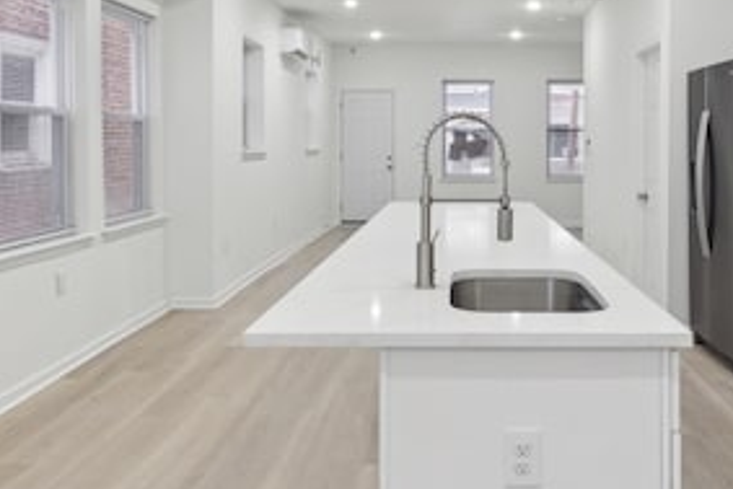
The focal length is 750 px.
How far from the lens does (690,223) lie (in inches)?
173

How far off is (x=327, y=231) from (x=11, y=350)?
6540 millimetres

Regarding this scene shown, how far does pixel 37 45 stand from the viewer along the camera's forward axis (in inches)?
163

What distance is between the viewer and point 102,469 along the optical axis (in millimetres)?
3117

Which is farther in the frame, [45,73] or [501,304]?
[45,73]

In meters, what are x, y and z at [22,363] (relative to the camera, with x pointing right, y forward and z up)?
(-1.63, 3.94, -0.55)

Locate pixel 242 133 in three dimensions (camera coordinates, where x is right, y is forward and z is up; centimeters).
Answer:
(-102, 645, 96)

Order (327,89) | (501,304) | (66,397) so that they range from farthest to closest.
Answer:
(327,89), (66,397), (501,304)

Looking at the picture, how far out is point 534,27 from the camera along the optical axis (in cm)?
852

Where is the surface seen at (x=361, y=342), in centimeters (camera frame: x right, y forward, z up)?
(0, 150, -18)

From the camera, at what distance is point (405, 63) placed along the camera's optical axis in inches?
411

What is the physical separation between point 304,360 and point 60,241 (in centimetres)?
145

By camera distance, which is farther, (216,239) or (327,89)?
(327,89)

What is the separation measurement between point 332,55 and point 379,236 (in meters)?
8.25

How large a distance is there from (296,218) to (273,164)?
122 cm

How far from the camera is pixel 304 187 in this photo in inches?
354

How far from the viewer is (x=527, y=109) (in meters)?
10.3

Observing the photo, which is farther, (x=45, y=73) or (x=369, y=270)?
(x=45, y=73)

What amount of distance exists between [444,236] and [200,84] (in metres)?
3.26

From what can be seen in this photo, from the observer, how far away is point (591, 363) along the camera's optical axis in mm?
1526

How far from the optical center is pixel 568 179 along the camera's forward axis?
10.4 metres

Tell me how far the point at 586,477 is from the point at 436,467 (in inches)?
12.1

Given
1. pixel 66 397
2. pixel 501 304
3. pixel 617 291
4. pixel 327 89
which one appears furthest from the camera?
pixel 327 89
